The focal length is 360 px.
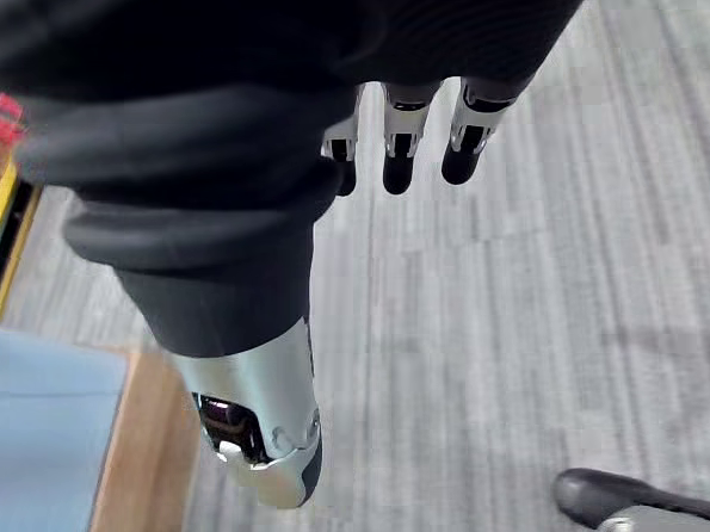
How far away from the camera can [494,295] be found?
614 millimetres

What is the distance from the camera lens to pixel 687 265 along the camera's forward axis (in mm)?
497

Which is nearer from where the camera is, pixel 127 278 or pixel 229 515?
pixel 127 278

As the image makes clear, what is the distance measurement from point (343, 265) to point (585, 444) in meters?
0.518

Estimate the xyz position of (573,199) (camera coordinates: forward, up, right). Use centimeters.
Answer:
(60.5, 10.8, 35.3)

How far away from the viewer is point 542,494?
0.492m

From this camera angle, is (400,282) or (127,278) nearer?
(127,278)

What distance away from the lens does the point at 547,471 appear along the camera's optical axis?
498mm

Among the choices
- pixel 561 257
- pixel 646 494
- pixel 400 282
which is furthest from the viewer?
pixel 400 282

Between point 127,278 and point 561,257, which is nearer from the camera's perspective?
point 127,278

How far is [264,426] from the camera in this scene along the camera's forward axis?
0.081m

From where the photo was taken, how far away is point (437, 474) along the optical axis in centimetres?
56.5

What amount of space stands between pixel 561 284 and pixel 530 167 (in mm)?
223

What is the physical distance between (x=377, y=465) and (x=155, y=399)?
0.539 m

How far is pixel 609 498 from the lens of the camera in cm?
43.8

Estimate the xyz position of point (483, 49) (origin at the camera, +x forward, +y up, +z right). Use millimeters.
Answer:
(62, 36, 21)

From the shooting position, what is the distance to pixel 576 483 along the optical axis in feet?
1.518

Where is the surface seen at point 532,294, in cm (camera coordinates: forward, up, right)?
(58.5, -4.4, 28.1)

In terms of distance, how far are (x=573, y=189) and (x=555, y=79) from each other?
24.0 cm

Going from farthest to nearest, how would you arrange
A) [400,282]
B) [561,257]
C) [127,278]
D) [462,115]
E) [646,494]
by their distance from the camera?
[400,282]
[561,257]
[646,494]
[462,115]
[127,278]

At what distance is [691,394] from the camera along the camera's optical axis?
0.450 m

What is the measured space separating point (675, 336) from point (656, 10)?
0.570 metres

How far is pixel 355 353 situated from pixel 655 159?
582mm
